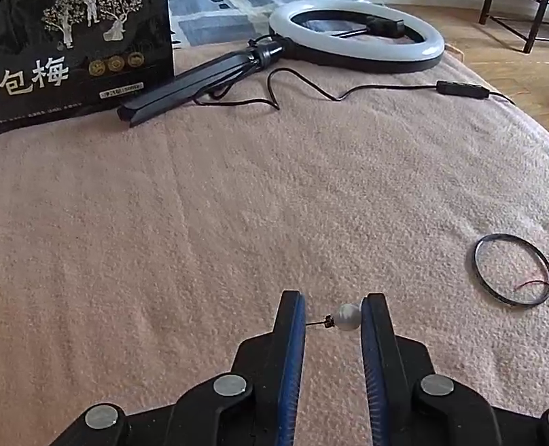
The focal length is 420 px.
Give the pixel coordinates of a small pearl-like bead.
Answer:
[347, 316]

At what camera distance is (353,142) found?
14.78 inches

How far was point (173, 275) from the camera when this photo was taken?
26.8 centimetres

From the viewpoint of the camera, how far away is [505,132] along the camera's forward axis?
405mm

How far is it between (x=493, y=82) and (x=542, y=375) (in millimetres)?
1288

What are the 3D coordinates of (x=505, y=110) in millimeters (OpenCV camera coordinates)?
(282, -138, 445)

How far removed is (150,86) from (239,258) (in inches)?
8.90

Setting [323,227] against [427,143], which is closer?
[323,227]

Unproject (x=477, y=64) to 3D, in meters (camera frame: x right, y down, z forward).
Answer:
(0.719, -0.569, 1.302)

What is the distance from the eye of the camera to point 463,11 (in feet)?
5.80

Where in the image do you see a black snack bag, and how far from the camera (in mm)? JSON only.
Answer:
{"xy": [60, 39], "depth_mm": 336}

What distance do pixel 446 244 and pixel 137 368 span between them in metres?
0.23

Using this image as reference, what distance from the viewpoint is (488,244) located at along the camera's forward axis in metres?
0.29

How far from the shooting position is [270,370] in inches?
3.50

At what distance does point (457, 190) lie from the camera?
13.14 inches

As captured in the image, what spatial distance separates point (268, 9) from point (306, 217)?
20.05 inches

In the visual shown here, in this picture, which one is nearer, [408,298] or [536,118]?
[408,298]

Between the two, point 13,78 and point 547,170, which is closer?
point 13,78

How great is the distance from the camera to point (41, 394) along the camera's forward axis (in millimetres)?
203

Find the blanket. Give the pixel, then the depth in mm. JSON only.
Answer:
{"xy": [261, 206], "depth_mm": 314}
